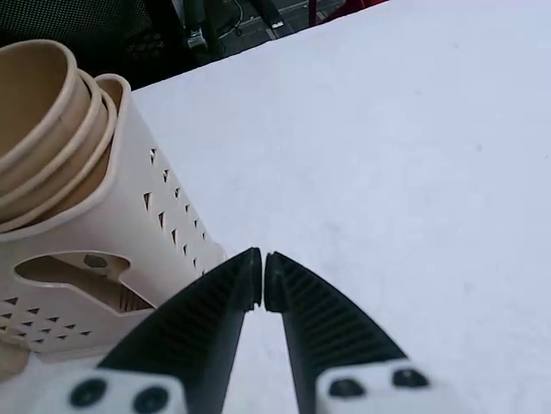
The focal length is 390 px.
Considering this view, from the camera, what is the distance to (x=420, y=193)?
0.290 m

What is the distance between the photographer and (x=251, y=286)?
0.127 m

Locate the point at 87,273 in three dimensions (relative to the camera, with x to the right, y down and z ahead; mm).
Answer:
(-94, 37, 201)

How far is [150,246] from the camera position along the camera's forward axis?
17.5 centimetres

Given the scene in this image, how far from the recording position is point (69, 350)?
0.273 m

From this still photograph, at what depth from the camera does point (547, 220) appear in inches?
10.33

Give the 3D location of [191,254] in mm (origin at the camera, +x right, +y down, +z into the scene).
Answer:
(-45, 30, 221)

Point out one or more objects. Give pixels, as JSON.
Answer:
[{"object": "stacked cups", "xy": [47, 120]}, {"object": "basket", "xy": [113, 259]}]

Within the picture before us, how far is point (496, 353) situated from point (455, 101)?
204mm

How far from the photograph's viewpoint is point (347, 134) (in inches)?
13.20

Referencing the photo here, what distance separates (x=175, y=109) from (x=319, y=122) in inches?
5.95

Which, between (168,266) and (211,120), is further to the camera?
(211,120)

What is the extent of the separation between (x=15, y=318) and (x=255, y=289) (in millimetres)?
173

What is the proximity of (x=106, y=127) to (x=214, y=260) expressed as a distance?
5.49 inches

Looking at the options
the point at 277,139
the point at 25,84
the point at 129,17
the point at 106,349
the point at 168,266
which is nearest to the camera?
the point at 25,84

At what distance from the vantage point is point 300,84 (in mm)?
382

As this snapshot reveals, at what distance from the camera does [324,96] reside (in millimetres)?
366

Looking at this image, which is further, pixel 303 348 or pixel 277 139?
pixel 277 139
